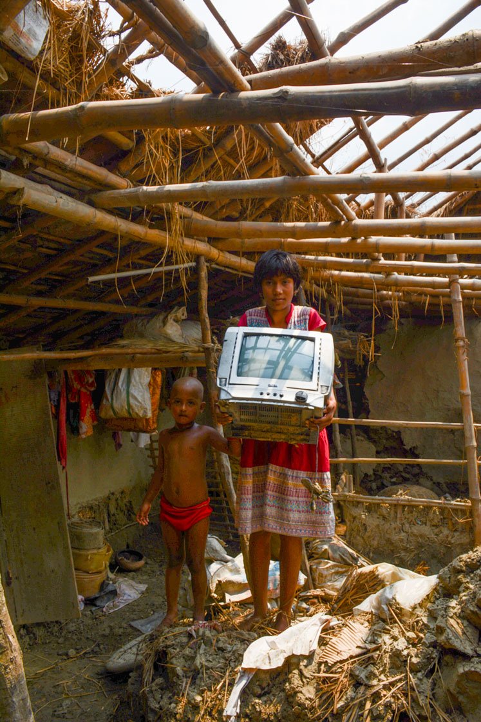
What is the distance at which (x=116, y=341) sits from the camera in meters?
4.43

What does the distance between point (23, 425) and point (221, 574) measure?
2100 mm

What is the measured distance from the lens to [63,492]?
560cm

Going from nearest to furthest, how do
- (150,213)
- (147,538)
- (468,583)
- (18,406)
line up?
1. (468,583)
2. (150,213)
3. (18,406)
4. (147,538)

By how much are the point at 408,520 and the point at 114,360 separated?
3.35 meters

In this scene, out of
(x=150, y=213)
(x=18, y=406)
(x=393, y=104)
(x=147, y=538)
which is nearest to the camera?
(x=393, y=104)

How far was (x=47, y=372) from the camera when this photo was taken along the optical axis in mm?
4668

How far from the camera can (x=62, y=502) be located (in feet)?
14.5

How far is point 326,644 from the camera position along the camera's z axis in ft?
7.76

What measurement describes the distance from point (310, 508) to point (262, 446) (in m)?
0.38

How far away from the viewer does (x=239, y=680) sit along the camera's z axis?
2.34 m

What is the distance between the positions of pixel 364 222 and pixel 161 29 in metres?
1.77

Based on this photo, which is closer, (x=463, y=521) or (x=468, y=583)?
(x=468, y=583)

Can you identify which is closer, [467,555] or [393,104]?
[393,104]

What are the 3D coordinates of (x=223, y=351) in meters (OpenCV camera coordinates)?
(-0.07, -0.04, 2.24)

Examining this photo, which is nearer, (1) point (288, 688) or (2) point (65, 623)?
(1) point (288, 688)

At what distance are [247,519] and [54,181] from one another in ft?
6.81

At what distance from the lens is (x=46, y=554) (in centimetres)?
440

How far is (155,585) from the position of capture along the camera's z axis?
5.42m

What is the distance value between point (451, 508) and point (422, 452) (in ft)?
8.23

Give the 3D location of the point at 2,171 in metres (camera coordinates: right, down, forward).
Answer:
(-1.07, -0.85, 2.38)

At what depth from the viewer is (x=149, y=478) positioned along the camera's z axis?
24.1 feet

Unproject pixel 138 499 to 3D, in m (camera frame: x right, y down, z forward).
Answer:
(-1.37, 1.85, 7.10)
